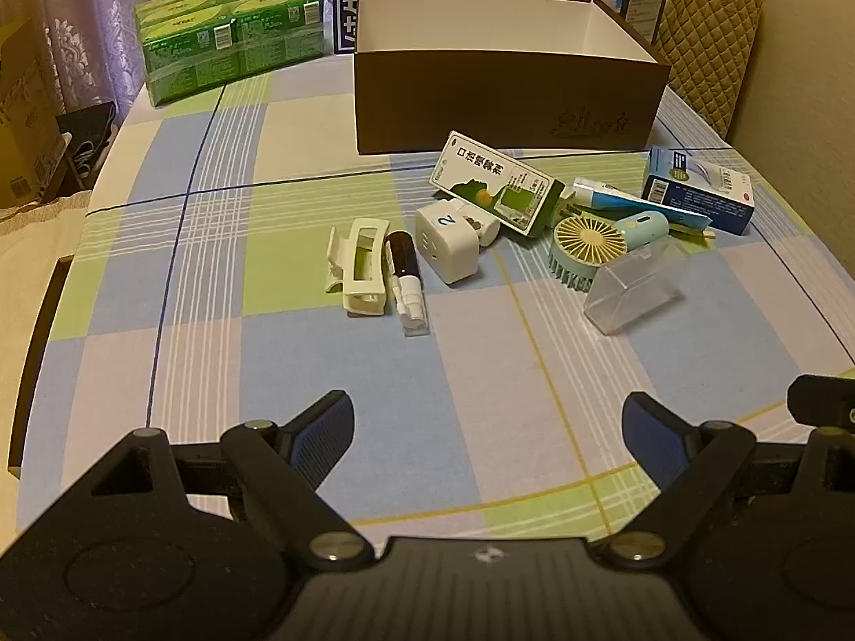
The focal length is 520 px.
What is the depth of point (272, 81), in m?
0.631
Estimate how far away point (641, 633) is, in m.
0.044
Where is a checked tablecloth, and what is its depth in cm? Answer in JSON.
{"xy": [295, 374], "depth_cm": 34.2}
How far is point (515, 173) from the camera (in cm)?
44.5
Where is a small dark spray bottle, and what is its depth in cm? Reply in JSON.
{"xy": [407, 274], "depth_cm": 39.8}
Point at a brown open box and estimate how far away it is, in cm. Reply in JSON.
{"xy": [502, 95], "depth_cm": 50.8}
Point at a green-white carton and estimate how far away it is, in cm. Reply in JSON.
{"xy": [495, 184], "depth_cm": 45.2}
